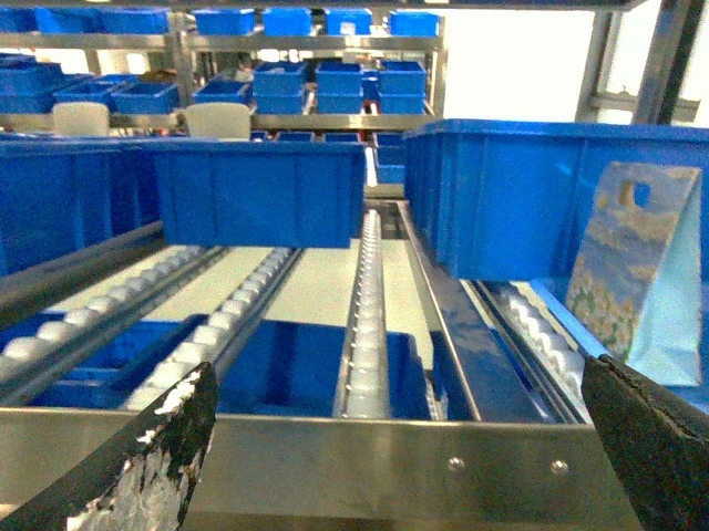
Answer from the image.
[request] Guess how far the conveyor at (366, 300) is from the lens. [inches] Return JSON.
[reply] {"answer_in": 20.1}
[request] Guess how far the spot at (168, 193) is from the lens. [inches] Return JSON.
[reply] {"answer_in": 27.9}
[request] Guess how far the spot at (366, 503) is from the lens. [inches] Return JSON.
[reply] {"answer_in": 9.5}
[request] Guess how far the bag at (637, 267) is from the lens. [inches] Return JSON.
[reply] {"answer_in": 12.5}
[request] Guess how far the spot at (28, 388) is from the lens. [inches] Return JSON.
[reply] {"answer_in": 14.3}
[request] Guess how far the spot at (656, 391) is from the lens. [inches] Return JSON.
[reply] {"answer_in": 3.3}
